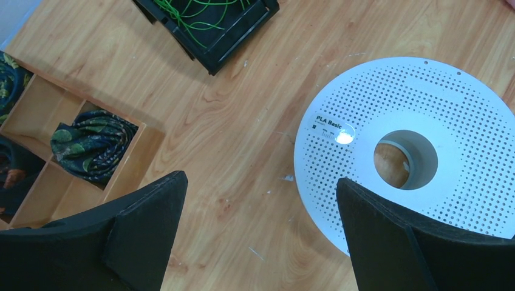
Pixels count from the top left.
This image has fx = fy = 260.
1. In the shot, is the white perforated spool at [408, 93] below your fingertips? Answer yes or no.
No.
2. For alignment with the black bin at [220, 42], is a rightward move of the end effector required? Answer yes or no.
No
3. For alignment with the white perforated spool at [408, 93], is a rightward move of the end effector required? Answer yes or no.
Yes
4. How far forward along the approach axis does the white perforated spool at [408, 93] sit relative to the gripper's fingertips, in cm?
Estimated 11.7 cm.
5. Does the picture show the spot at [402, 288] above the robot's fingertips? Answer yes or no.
No.
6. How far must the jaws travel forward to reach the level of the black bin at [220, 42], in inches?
Around 8.3 in to go.
